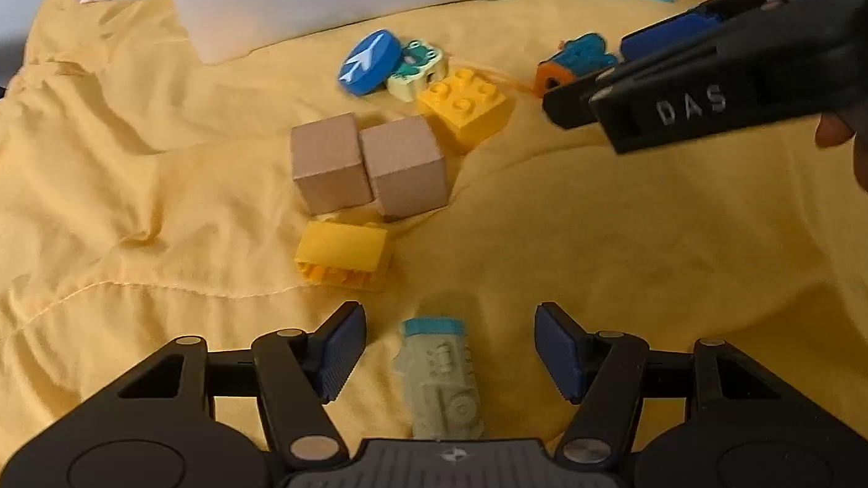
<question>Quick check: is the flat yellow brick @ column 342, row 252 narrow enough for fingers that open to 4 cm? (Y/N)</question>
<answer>Y</answer>
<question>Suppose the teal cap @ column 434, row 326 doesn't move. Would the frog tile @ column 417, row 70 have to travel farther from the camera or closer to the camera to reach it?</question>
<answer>closer</answer>
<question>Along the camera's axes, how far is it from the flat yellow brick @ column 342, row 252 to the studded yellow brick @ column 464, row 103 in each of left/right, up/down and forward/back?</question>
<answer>right 4.5 cm, up 6.2 cm, forward 4.2 cm</answer>
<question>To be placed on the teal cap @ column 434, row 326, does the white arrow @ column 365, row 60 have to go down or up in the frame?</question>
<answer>down</answer>
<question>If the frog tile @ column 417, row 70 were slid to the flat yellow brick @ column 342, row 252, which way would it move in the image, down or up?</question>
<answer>down</answer>
